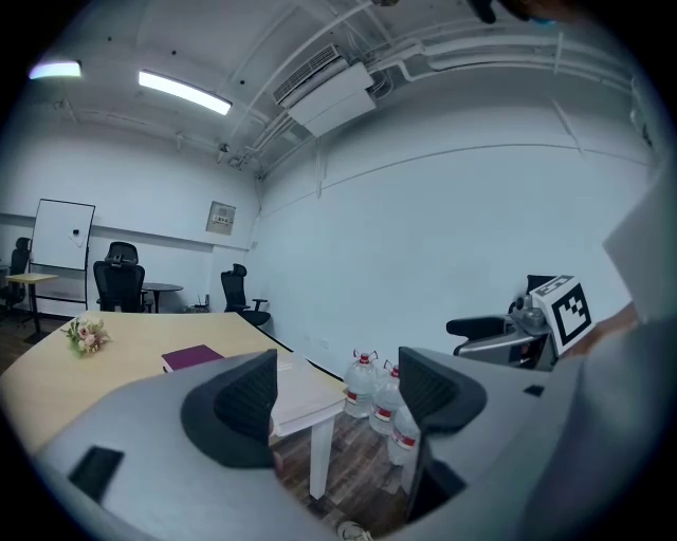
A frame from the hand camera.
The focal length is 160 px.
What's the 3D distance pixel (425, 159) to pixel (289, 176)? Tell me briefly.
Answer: Approximately 208 centimeters.
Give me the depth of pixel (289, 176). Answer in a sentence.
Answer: I'd say 233 centimeters.
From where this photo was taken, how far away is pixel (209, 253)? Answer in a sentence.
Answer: It's 235 centimeters away.
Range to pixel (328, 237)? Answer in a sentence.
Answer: I'd say 166 centimeters.
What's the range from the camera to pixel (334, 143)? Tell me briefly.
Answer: About 178 centimeters.
